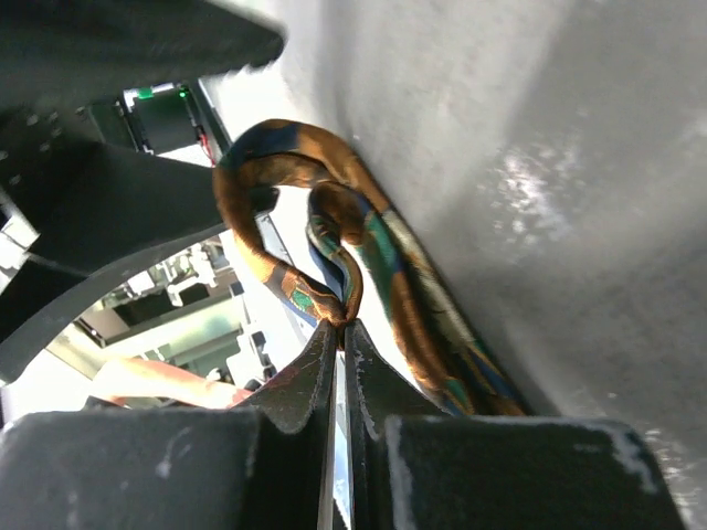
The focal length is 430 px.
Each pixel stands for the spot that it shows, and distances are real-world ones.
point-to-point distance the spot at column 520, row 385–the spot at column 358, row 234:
7.0 centimeters.
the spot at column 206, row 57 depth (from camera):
11.3 centimeters.
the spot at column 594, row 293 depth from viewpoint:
7.8 centimeters.
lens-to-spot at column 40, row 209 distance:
15.7 centimeters.
